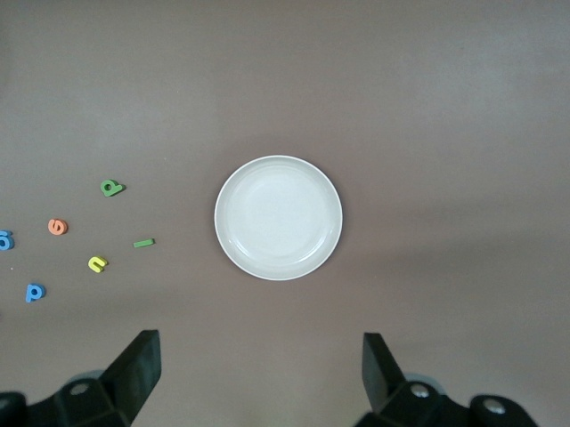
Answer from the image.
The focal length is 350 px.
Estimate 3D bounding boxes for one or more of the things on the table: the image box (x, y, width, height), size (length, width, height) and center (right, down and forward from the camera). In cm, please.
1. white plate: [215, 156, 127, 124]; [19.4, 19.4, 1.8]; [-1.1, 0.9, 54.9] cm

